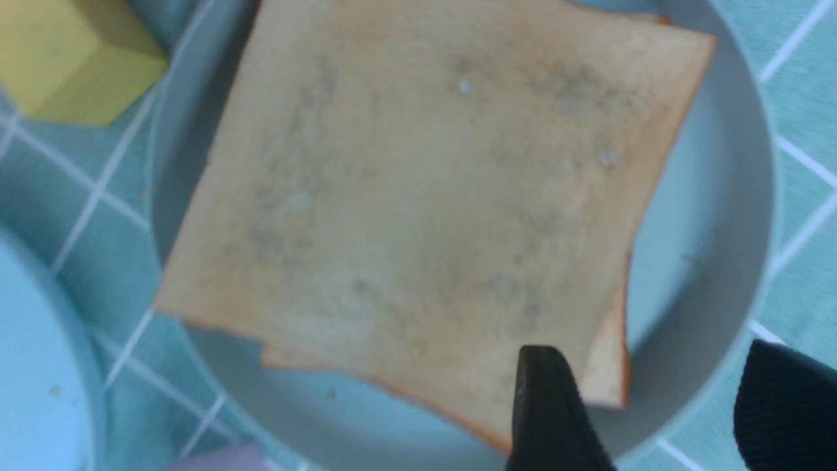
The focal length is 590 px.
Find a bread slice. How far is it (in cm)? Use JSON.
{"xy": [448, 129], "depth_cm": 14.8}
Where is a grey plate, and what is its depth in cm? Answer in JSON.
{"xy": [332, 420], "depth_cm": 20.4}
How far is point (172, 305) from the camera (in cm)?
15.9
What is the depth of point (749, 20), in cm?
17.1
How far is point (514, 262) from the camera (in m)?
0.146
